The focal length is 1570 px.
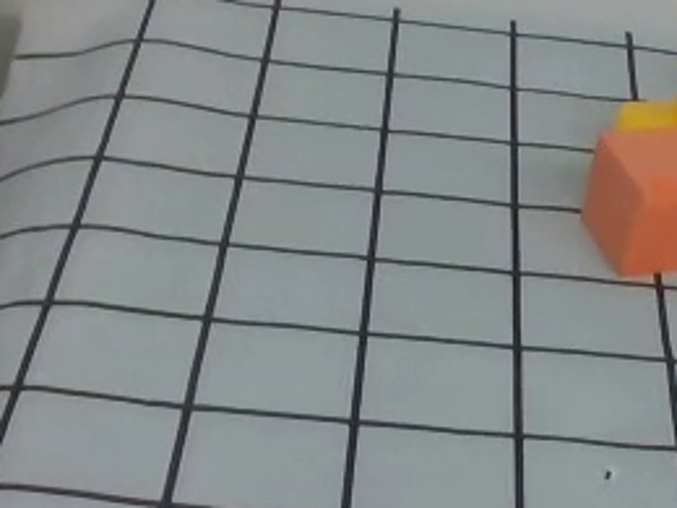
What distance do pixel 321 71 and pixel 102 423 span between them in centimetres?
21.3

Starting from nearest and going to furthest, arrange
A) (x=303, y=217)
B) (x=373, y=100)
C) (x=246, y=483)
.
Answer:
1. (x=246, y=483)
2. (x=303, y=217)
3. (x=373, y=100)

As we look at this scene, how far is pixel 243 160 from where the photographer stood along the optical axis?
1.814 feet

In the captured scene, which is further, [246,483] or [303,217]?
[303,217]

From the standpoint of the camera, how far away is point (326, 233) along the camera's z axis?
1.708 ft

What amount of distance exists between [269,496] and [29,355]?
0.289ft

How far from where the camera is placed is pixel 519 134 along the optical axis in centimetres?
58.1

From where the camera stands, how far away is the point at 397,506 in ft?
1.374

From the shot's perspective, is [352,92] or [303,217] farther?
[352,92]

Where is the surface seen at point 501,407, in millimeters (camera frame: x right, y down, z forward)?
(47, 45, 455)

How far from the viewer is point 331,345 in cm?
47.3

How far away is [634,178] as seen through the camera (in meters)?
0.496

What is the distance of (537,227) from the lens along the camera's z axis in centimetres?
53.2

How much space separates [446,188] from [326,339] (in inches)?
3.81

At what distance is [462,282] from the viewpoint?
50.3 cm

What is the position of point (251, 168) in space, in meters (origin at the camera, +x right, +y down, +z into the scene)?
(-0.030, -0.029, 0.549)

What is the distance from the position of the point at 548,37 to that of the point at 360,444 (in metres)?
0.264

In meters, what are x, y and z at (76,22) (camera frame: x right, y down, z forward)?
(-0.100, -0.089, 0.627)

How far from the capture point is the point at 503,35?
645mm

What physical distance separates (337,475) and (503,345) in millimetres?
80

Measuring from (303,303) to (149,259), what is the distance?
5.1 cm

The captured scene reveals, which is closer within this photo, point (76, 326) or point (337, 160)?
point (76, 326)

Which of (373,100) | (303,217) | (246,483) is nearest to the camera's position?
(246,483)
